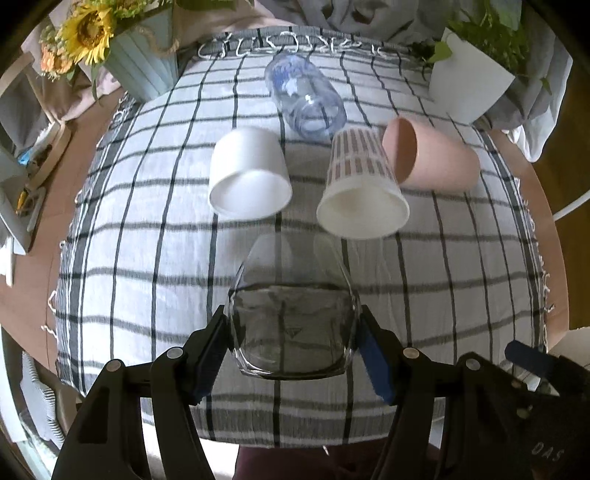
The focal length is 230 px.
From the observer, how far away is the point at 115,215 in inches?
8.24

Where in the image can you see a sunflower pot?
(144, 63)

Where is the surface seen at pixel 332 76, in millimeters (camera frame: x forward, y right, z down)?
(284, 65, -281)

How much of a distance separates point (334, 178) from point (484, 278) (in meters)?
0.212

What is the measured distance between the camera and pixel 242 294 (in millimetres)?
110

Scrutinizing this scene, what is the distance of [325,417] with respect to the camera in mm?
154

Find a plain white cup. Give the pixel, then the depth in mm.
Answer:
[249,174], 150 mm

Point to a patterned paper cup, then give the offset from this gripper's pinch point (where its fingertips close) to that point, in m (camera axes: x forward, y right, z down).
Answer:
(361, 188), offset (0.020, 0.049, -0.078)

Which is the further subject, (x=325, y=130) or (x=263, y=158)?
(x=325, y=130)

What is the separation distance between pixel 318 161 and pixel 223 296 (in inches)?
6.55

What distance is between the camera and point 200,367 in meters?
0.071

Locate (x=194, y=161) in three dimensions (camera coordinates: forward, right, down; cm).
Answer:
(22.9, -11.2, -10.3)

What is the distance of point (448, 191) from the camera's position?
207mm

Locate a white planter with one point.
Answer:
(468, 81)

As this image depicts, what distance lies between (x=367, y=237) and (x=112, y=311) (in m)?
0.270

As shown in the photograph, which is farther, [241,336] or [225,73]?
[225,73]

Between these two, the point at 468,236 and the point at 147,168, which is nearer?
the point at 468,236

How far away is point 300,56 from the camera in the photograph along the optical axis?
8.01 inches

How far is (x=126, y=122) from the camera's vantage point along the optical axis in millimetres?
262

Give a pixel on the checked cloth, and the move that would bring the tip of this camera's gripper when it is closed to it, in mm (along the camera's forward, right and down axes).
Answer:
[148,259], offset (64, -145, -26)

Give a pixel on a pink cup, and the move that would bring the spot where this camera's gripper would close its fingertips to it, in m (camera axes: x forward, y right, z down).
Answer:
(431, 155), offset (0.033, 0.127, -0.121)

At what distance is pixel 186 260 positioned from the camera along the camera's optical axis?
0.195 meters

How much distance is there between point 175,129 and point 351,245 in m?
0.271
